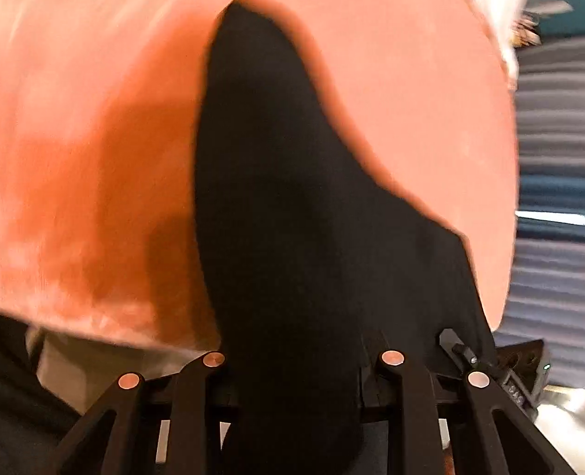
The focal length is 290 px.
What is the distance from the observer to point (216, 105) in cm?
10.5

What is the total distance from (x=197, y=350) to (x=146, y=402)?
0.214 feet

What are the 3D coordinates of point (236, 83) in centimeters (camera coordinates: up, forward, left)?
(6.5, 10.7, 2.4)

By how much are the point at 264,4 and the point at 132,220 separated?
0.15 m

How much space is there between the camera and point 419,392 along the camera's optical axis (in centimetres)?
6.4

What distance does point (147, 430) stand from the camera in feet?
0.20

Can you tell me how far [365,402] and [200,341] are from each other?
92 mm

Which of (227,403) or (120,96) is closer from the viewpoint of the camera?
(227,403)

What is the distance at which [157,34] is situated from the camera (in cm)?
10.6

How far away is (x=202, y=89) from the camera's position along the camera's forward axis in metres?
0.13

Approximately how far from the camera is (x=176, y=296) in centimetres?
12.5

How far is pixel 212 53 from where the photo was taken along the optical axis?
10.9 centimetres

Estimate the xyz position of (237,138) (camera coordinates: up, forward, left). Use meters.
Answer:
(0.037, 0.102, 0.021)

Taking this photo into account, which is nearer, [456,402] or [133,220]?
[456,402]

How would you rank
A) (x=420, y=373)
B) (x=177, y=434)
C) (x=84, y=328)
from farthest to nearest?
(x=84, y=328) > (x=420, y=373) > (x=177, y=434)

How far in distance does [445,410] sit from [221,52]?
0.535 ft

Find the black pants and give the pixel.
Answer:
[286,210]

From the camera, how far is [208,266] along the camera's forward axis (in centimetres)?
9.4

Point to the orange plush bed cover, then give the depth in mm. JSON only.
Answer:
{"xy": [72, 117], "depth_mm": 87}
